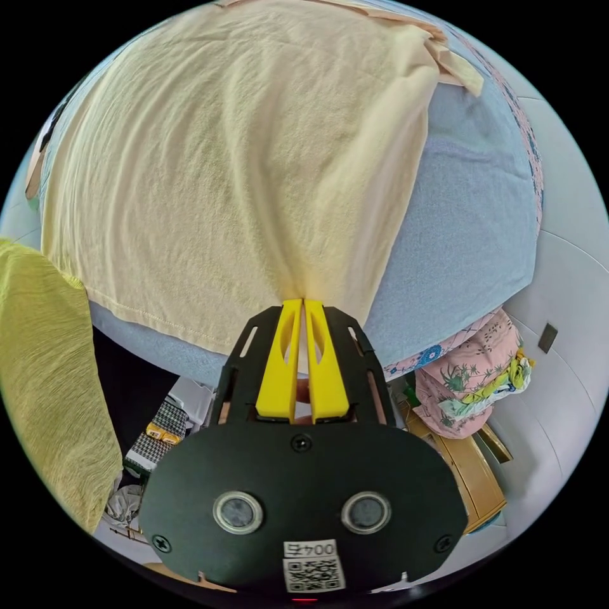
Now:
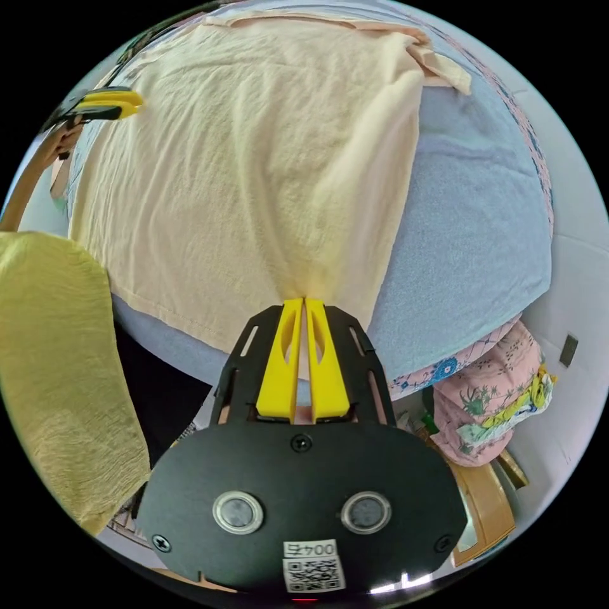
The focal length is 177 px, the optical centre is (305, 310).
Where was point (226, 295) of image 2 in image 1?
[221, 301]
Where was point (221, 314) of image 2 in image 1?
[217, 320]
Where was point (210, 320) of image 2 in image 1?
[205, 326]
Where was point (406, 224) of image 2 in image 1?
[406, 226]
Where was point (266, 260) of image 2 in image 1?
[264, 264]
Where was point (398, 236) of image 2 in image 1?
[397, 238]
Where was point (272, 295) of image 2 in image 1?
[271, 298]
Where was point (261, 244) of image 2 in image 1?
[259, 247]
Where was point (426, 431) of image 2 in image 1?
[408, 404]
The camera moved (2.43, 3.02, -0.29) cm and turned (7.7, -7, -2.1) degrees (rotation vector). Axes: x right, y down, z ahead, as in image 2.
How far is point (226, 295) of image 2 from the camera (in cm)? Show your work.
Match in image 1: (221, 301)
Lens distortion: small
With the camera's turn undone = (221, 301) rotated by (-7.7, 7, 2.1) degrees = (246, 322)
Parallax in y = 322 - 295 = 27 px
Pixels from centre = 322 - 310 = 12 px
Depth = (focal length × move down - pixels from centre × move ahead) / parallax = (177 × 3.02 - 12 × (-0.29)) / 27 = (534.54 - (-3.48)) / 27 = 538.02 / 27 = 19.9 cm
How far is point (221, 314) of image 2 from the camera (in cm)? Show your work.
Match in image 1: (217, 320)
Lens distortion: too large to triangulate
Depth by eye ≈ 20.9 cm
